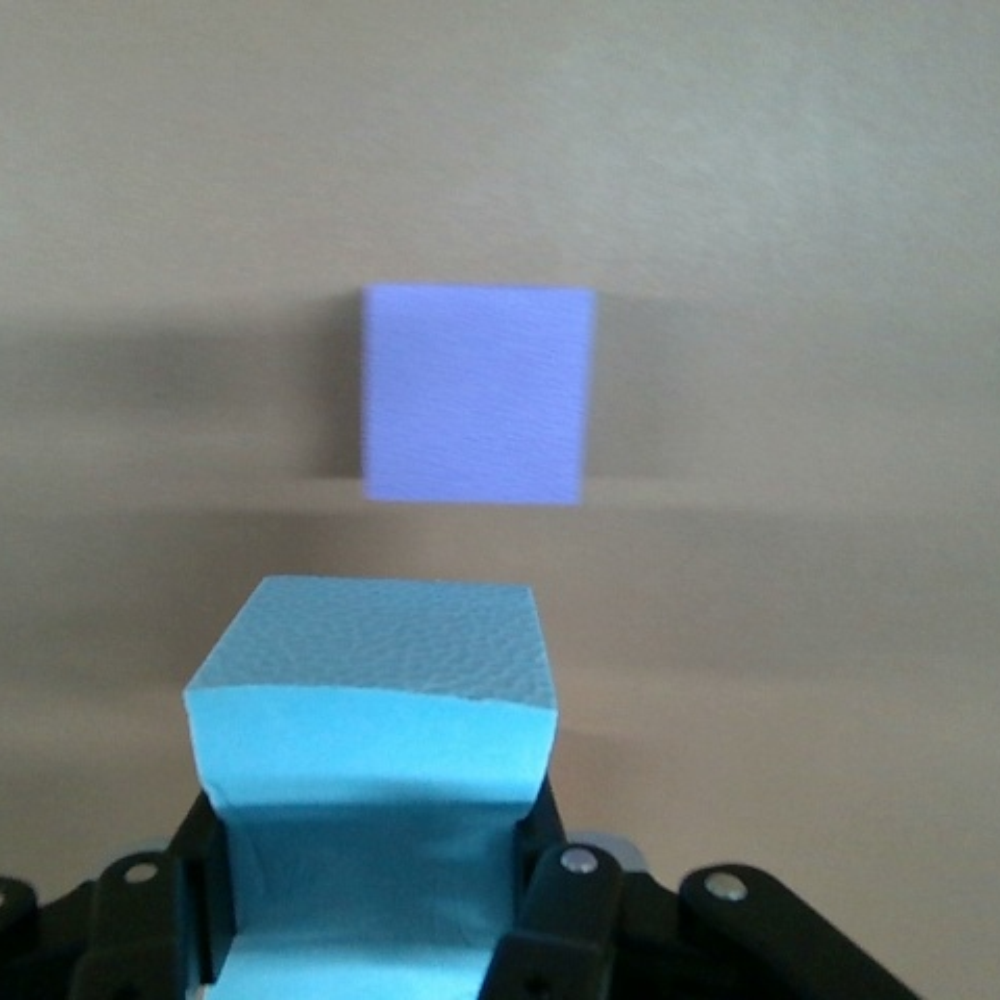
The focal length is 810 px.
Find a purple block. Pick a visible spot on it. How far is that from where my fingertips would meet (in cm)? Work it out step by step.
Where the fingertips would meet: pixel (381, 796), depth: about 16.4 cm
Purple block: pixel (476, 394), depth: about 21.3 cm
Forward = object depth - fingertip depth = 21.3 - 16.4 = 4.9 cm
Right of the fingertips: about 2.2 cm
Down from the fingertips: about -8.8 cm
Total distance = sqrt(forward^2 + right^2 + down^2) = sqrt(4.9^2 + 2.2^2 + (-8.8)^2) = 10.3 cm
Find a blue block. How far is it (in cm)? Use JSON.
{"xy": [371, 782], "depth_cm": 12.7}
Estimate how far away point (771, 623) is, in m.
0.301
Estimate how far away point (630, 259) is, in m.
0.263
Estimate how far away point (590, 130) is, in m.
0.252
